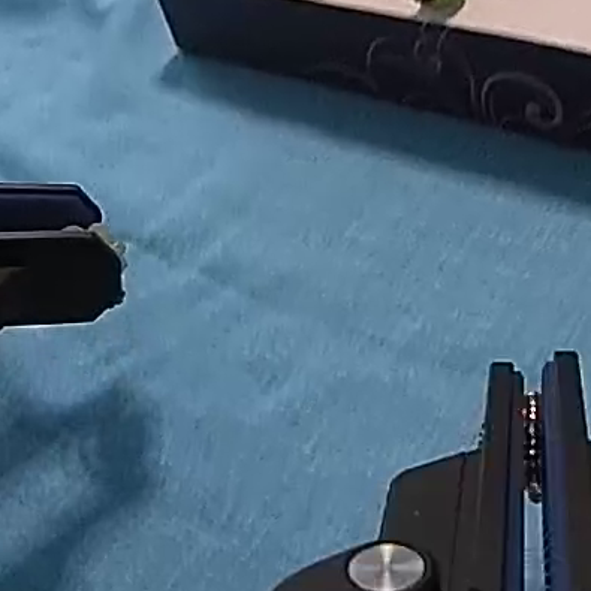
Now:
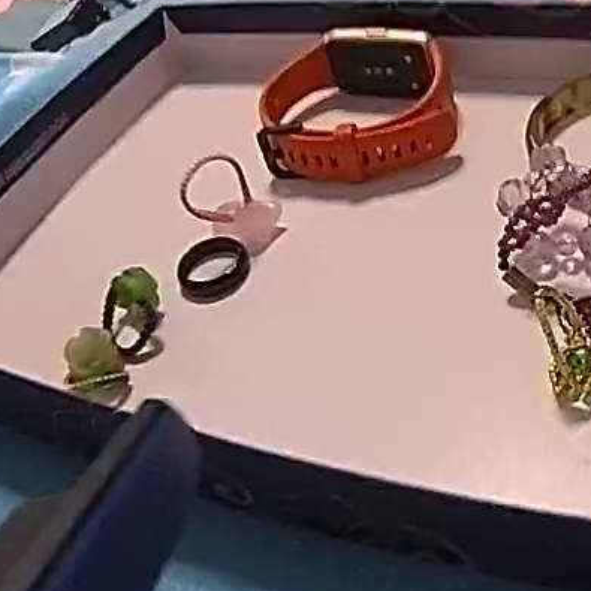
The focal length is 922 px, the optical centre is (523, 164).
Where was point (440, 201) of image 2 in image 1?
out of view
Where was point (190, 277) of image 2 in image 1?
out of view
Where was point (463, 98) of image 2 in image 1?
out of view
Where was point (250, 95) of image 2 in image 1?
out of view
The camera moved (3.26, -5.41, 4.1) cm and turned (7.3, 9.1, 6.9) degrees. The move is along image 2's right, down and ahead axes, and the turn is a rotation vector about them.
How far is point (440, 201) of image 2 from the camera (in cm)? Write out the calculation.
In image 1: out of view, so can't triangulate
Estimated depth: about 27.4 cm
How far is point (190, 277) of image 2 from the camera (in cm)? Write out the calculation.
In image 1: out of view, so can't triangulate
Estimated depth: about 25.9 cm
